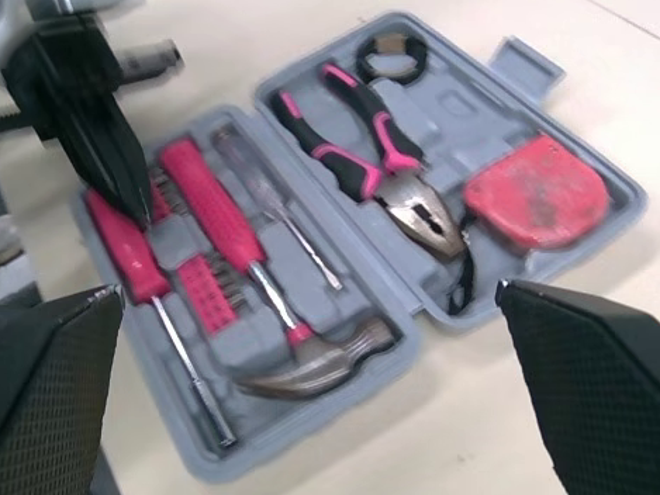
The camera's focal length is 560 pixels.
Which side of the tape measure do I nudge, left or right, so it ends up closer to the middle of the image?
right

Scanning this photo from bottom to top, which do you reach first, the slim screwdriver at [275, 213] or the tape roll?
the slim screwdriver

If you extend the line from the slim screwdriver at [275, 213] through the pink screwdriver at [135, 262] beyond the pink screwdriver at [135, 262], does it keep heading left or right horizontally?
left

If the photo were cut vertically halfway between the slim screwdriver at [275, 213] and the tape roll, would the slim screwdriver at [275, 213] be on the right or left piece?
left

If crop_x is updated from the tape roll's center x to the tape measure's center x, does the crop move toward the right or left?
right

Does the pink screwdriver at [135, 262] appear somewhere other than right of the photo's centre?
yes

